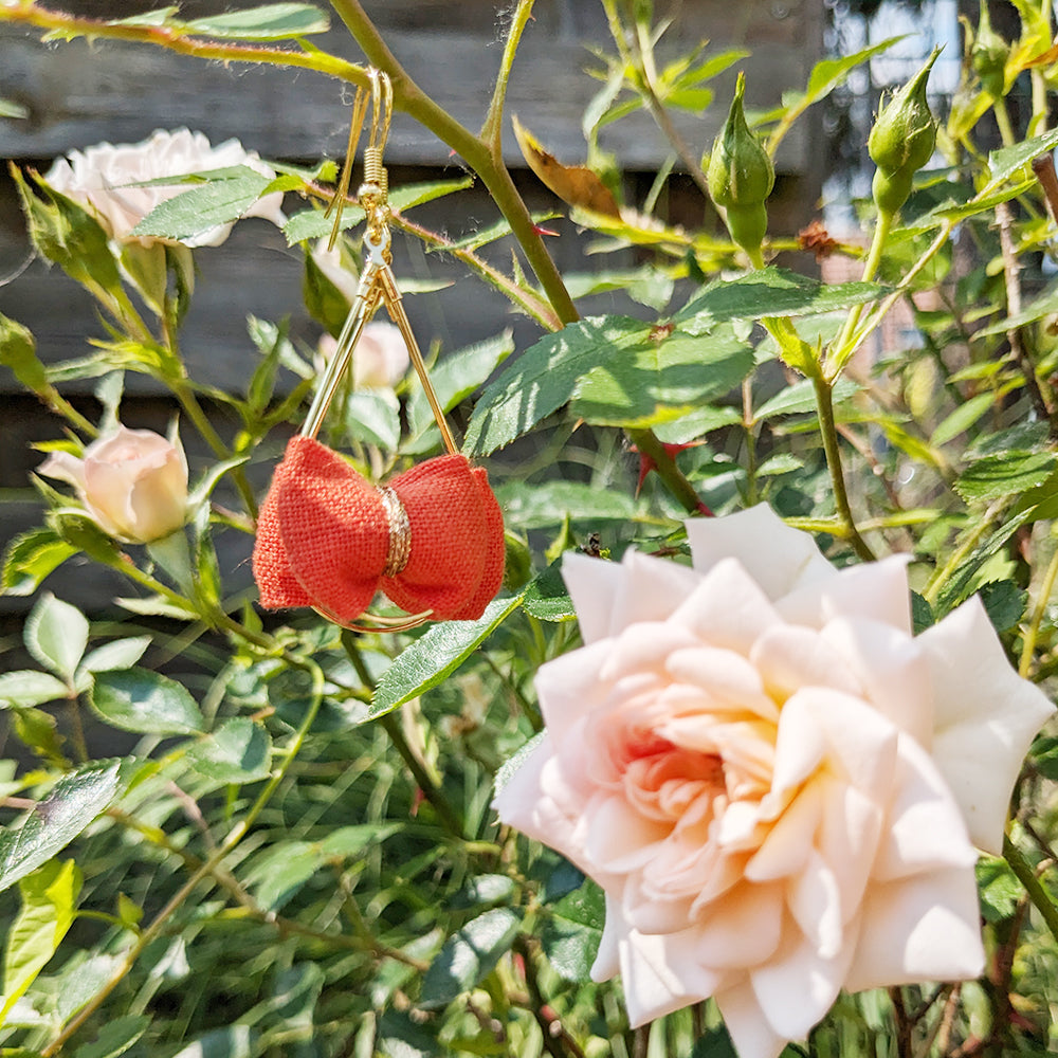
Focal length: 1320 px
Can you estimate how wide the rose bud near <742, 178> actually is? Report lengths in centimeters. 0.8 cm.
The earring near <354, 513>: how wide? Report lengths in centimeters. 2.7 cm.
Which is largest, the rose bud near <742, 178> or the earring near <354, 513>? The earring.
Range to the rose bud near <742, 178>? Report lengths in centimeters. 15.7 cm.
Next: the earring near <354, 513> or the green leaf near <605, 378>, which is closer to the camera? The green leaf.
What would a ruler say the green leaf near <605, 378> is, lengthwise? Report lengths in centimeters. 2.9 cm.
